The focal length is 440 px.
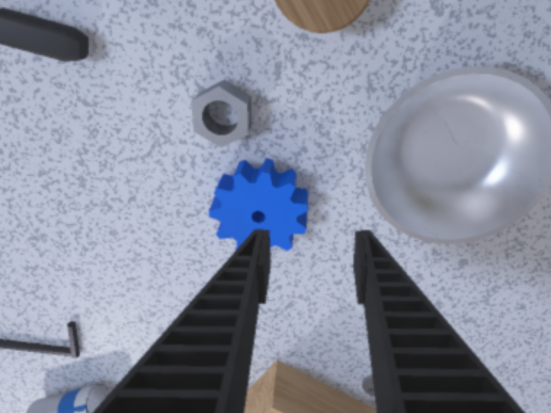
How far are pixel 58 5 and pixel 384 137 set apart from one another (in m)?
0.157

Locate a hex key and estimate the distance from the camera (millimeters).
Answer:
(28, 345), 310 millimeters

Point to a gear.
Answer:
(259,197)

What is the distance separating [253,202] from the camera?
0.223 meters

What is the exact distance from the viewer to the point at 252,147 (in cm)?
22.7

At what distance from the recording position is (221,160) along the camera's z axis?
23.2 cm

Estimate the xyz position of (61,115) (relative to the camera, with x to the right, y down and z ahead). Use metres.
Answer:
(-0.106, -0.046, 0.227)

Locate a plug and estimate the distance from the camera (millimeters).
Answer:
(22, 31), 195 millimeters

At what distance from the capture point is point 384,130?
7.74 inches

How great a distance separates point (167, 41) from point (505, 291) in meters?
0.234

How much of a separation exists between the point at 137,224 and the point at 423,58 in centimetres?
17.6

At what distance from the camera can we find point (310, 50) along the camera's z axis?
0.199 meters

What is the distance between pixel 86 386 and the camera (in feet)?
1.089

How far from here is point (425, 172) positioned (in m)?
0.220

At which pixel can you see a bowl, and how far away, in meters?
(463, 154), 0.214 meters

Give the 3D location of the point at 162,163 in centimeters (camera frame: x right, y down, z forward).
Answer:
(-5.9, -2.3, 23.6)

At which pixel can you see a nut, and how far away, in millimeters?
(215, 128), 215 millimeters

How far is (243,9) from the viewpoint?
0.194 meters
